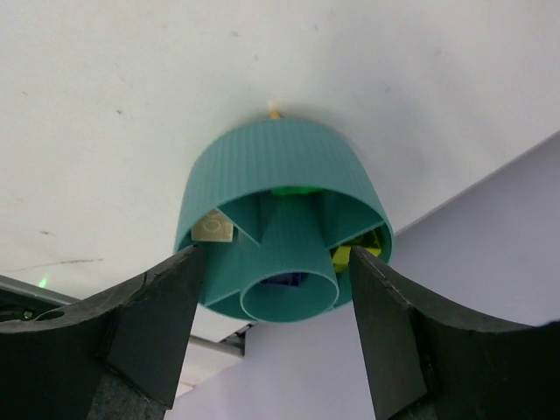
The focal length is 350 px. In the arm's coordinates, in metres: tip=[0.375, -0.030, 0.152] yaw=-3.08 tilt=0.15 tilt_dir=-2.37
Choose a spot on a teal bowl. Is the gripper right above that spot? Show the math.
Teal bowl: pixel (281, 161)
Spot straight below the gripper: (266, 172)
Gap right in the picture ≈ 0.009 m
Gap up in the picture ≈ -0.003 m
Picture right, in the arm's axes = (cos(yaw), sin(yaw)) = (cos(-3.08), sin(-3.08)) = (-0.998, -0.062)
Picture up, in the arm's axes = (-sin(yaw), cos(yaw)) = (0.062, -0.998)
Move = gap right × picture right + gap up × picture up = 0.009 × (-0.998, -0.062) + (-0.003) × (0.062, -0.998) = (-0.009, 0.002) m
Target = tip + move = (0.375, -0.030) + (-0.009, 0.002) = (0.366, -0.028) m
Length of the move = √((-0.009)² + 0.002²) = 0.009 m
Lined up (within 0.02 m)? 0.009 < 0.02, so yes
